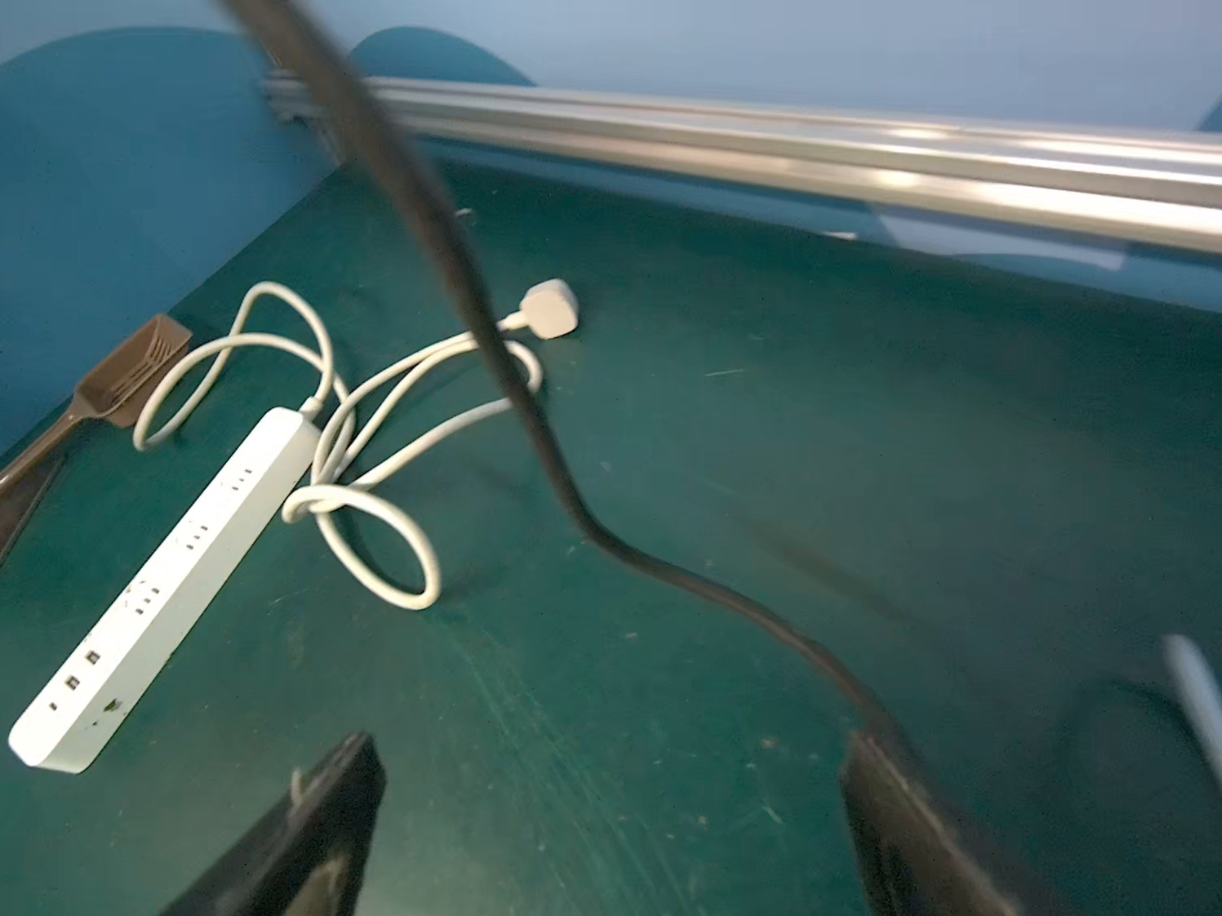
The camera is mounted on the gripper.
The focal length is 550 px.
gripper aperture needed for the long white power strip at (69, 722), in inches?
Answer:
1.9 inches
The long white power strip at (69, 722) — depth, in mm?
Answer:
305 millimeters
